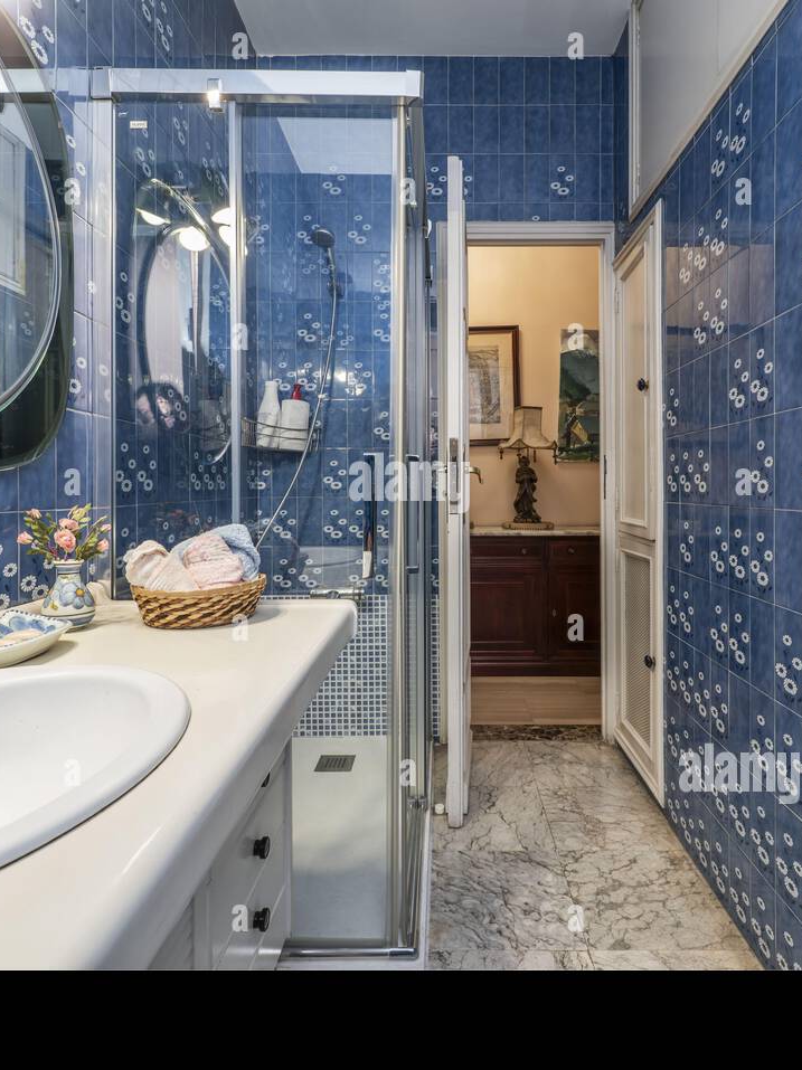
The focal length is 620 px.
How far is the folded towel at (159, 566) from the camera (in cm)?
104.4
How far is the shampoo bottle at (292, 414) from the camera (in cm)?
146.9
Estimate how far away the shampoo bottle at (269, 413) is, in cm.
146.5
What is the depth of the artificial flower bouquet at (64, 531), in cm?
106.4
